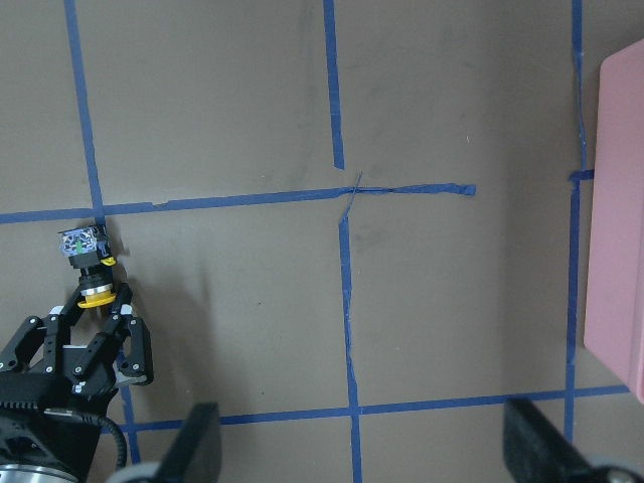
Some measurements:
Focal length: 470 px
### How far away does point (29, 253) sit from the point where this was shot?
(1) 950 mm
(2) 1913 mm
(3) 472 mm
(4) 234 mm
3

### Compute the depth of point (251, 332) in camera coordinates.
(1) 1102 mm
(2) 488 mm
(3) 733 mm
2

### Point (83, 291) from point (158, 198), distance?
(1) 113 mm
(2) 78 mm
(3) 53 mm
1

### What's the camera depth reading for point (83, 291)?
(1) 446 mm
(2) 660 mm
1

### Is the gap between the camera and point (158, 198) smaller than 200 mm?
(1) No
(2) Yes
1

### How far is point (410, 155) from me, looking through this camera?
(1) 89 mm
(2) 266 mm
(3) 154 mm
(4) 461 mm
4

